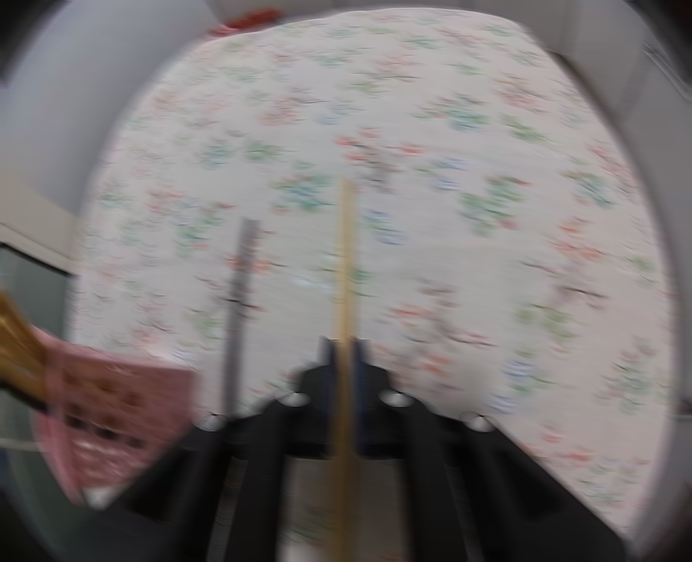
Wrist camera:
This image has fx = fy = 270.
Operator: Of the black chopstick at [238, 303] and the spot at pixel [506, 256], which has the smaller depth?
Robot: the spot at pixel [506, 256]
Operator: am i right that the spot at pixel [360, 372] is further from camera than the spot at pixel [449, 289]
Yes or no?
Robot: no
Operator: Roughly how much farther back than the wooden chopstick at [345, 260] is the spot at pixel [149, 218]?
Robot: 6 cm
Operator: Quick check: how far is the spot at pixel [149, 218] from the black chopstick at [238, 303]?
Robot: 15 cm
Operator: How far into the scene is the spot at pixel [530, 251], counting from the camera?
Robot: 12 cm
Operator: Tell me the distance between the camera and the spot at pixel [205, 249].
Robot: 17 cm
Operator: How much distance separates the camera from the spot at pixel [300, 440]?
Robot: 7 cm
